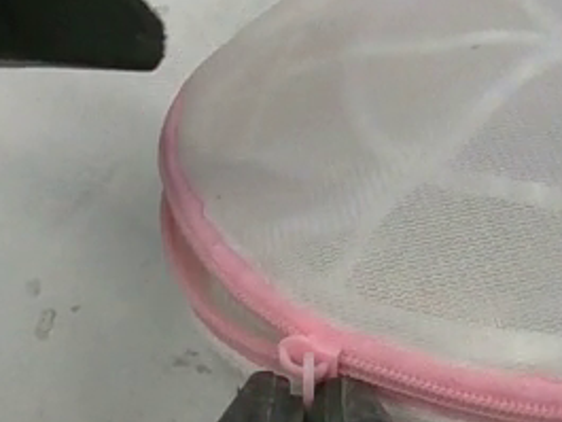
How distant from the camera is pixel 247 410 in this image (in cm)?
12.3

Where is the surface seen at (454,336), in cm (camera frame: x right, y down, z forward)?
(2.7, 2.0, 14.2)

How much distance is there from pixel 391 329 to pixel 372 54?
0.203ft

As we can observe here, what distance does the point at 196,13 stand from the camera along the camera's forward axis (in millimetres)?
394

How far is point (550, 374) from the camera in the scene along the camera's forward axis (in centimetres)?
13.7

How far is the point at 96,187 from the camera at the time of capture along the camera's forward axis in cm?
35.9

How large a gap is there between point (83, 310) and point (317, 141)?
18.4 cm

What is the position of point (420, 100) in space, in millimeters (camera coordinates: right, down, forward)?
(26, -20, 172)

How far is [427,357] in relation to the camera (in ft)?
0.461

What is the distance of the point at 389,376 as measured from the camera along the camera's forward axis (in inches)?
5.51

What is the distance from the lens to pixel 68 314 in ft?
1.088

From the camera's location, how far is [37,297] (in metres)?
0.339

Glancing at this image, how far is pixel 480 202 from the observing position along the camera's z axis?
0.513 ft

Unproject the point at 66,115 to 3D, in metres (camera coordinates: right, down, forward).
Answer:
(-0.086, -0.038, 0.381)
